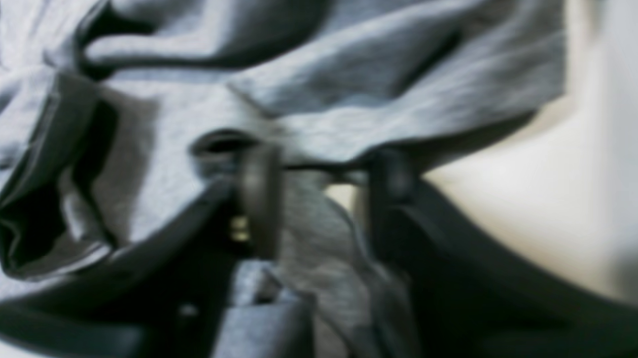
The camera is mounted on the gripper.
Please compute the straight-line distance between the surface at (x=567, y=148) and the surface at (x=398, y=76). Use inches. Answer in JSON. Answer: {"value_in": 2.6}
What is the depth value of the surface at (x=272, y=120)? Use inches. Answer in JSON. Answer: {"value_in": 4.4}
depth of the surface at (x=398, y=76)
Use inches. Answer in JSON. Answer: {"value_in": 3.8}
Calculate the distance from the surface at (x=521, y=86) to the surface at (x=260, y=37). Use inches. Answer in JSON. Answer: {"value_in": 3.8}
